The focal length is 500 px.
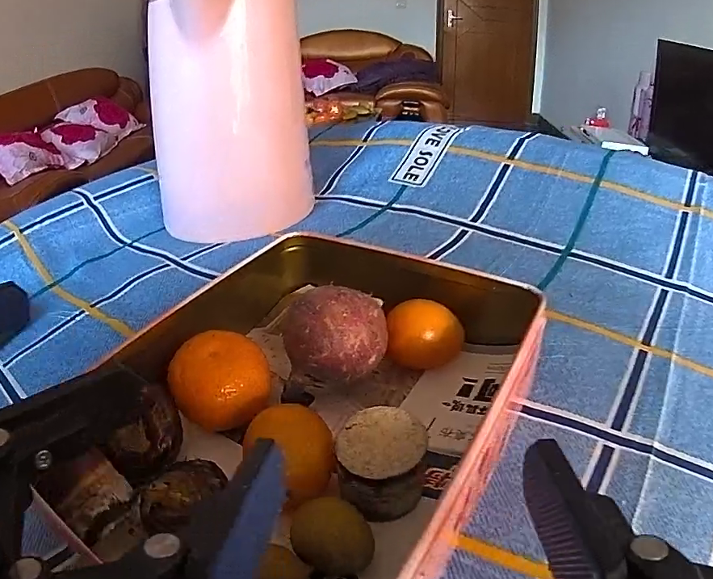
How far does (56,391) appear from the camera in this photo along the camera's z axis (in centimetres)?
10.5

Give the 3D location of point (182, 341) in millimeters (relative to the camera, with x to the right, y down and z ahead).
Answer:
(-83, 24, 225)

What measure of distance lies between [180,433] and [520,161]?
339 mm

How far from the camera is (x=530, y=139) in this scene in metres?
0.41

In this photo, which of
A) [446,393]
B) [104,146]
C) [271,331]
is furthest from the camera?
[104,146]

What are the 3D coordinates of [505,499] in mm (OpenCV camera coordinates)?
(57, 81, 174)

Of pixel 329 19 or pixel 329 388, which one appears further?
pixel 329 19

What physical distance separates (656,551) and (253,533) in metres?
0.07

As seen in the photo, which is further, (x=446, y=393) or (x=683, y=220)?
(x=683, y=220)

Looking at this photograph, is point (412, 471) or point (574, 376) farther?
point (574, 376)

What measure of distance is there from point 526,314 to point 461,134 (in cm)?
26.6

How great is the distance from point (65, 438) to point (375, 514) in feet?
0.36

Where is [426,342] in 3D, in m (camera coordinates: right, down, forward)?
(0.033, 0.025, 0.230)

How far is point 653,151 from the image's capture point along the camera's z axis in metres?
1.78

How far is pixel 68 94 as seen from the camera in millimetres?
2581

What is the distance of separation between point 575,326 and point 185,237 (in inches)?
11.96

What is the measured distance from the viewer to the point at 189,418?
19.9 cm

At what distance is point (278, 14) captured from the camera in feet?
1.09

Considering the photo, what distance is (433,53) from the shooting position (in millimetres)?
3931

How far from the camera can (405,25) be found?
3.80m

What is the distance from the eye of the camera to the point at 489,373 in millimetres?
230

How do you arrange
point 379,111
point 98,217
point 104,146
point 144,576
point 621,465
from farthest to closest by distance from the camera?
point 379,111, point 104,146, point 98,217, point 621,465, point 144,576

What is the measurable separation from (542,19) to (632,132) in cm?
230.5
